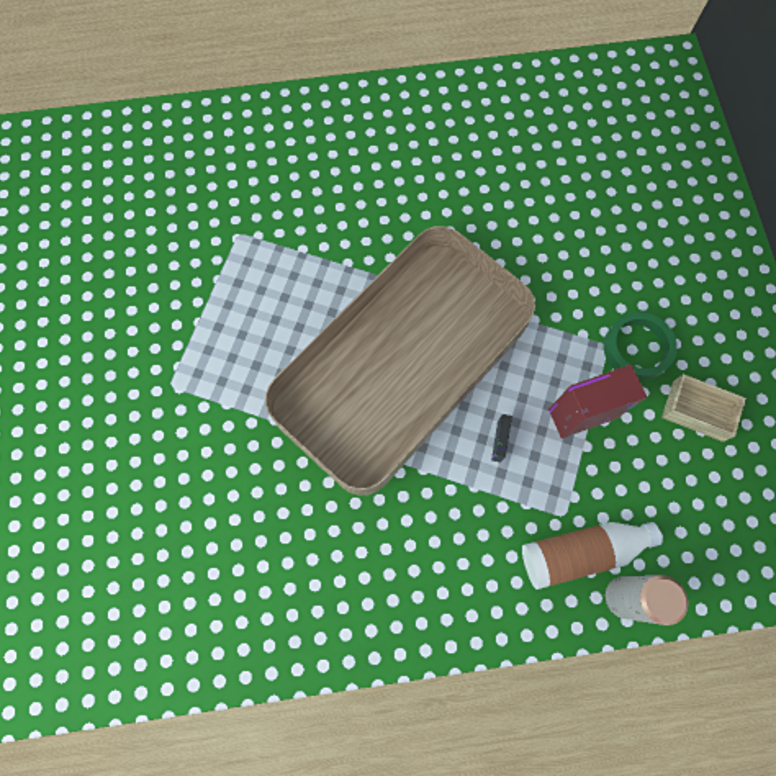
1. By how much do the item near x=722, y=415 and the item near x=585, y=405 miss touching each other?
2.6 inches
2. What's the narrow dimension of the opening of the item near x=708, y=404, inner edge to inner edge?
2.1 inches
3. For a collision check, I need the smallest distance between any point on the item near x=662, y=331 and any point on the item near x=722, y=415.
0.8 inches
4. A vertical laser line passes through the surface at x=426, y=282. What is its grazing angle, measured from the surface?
90 degrees
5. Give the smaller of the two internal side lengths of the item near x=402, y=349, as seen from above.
7.9 inches
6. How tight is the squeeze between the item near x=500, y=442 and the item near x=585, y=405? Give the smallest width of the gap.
2.5 inches
